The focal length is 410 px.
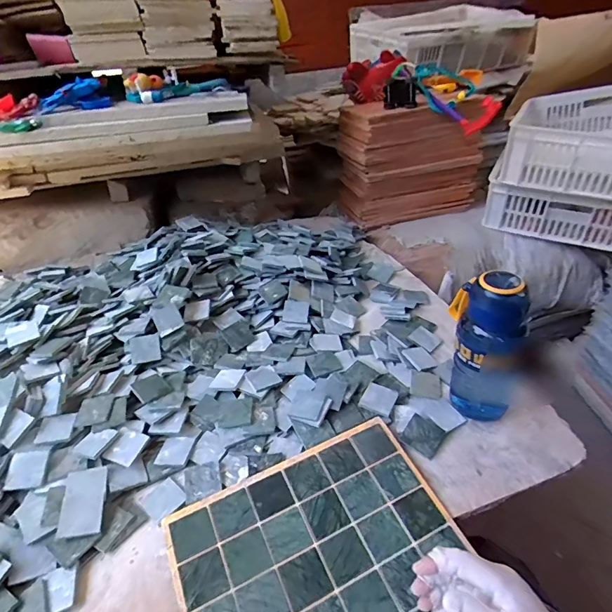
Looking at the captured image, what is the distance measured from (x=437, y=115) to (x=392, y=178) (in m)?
0.205

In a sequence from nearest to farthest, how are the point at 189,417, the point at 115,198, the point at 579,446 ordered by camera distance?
1. the point at 579,446
2. the point at 189,417
3. the point at 115,198

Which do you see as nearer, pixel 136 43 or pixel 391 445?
pixel 391 445

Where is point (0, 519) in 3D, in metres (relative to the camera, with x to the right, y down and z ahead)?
(-0.408, 0.284, 0.547)

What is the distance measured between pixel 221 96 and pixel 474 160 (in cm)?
83.2

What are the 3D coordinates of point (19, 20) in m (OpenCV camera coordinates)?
(-0.628, -0.627, 0.899)

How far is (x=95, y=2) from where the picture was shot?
840 mm

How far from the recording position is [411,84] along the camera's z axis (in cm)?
114.7

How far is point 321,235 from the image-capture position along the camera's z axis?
1.128 meters

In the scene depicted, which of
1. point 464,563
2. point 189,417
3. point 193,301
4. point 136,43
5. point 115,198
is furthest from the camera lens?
point 115,198

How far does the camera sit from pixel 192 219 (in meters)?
1.054

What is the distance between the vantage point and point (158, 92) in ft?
2.950

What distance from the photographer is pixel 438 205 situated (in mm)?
1330

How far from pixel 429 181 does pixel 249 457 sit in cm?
104.4

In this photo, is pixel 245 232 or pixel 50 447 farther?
pixel 245 232

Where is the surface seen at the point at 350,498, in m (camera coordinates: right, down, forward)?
(0.057, 0.246, 0.524)

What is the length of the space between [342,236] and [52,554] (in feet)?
2.848

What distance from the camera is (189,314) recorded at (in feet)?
2.598

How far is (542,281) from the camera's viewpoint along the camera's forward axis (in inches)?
45.73

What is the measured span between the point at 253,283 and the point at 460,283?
0.638m

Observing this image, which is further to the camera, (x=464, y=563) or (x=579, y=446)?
(x=579, y=446)

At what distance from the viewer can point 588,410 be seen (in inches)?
46.36

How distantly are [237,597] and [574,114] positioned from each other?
2095 millimetres
